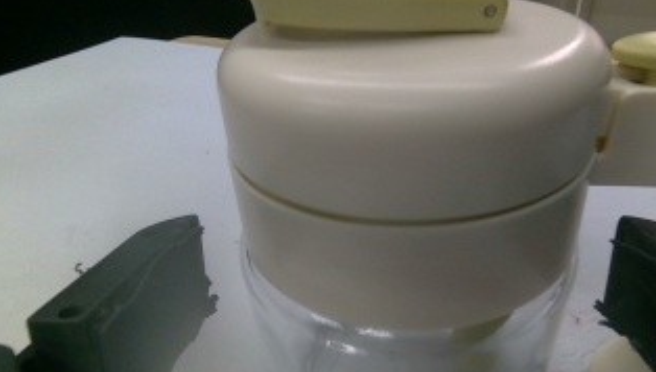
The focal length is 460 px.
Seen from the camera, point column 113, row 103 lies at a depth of 403 mm.
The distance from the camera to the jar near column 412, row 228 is 71 mm.
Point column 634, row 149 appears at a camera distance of 84 mm.
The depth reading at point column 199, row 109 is 374 mm.
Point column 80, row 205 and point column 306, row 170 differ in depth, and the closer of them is point column 306, row 170.
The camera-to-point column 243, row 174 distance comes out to 85 mm.
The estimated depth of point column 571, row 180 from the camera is 76 mm.
